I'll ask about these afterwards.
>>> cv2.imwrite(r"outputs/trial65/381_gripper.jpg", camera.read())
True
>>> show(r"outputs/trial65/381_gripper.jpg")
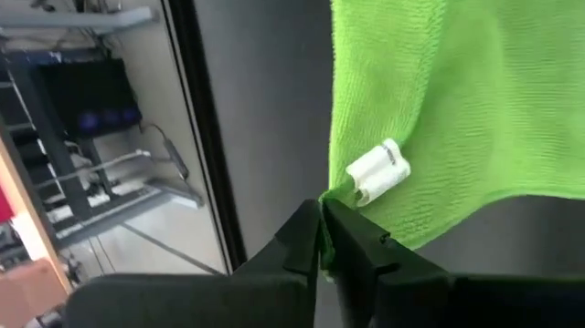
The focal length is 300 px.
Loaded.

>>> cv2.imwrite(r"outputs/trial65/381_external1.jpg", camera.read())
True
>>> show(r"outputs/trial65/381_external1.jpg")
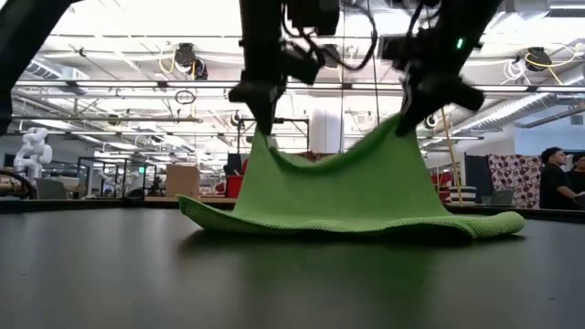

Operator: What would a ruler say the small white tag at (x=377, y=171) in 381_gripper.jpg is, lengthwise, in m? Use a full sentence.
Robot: A ruler laid along the small white tag at (x=377, y=171) in 381_gripper.jpg would read about 0.024 metres.
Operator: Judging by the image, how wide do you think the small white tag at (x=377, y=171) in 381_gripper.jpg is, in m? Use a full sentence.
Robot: The estimated width of the small white tag at (x=377, y=171) in 381_gripper.jpg is 0.016 metres.
